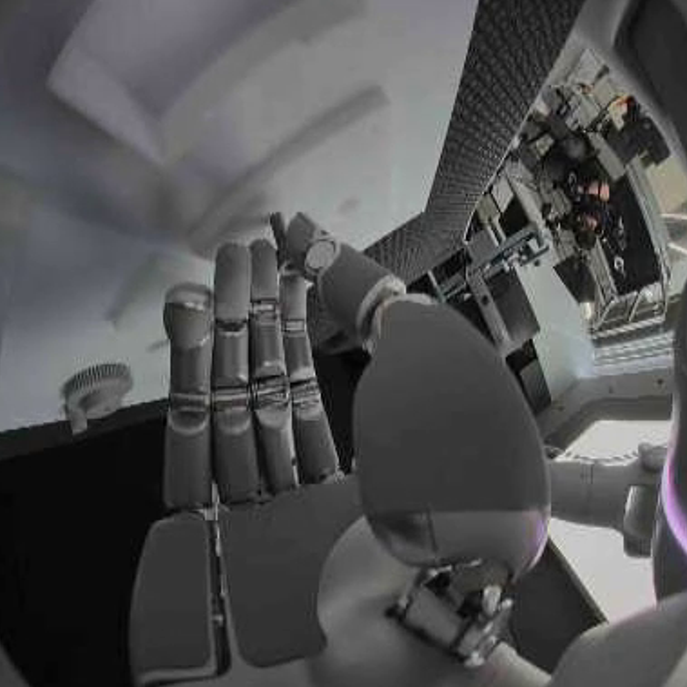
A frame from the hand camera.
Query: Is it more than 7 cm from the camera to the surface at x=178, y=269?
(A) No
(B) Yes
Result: B
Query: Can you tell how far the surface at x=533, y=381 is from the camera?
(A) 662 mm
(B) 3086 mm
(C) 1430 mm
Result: B
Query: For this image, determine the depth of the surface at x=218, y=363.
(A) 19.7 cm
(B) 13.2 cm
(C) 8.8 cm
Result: C
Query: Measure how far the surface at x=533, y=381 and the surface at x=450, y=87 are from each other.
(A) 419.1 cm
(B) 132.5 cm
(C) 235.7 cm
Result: A
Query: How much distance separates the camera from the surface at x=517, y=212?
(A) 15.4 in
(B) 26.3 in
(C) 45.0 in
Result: C
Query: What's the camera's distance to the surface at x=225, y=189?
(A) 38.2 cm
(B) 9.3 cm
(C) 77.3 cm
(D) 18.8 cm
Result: B
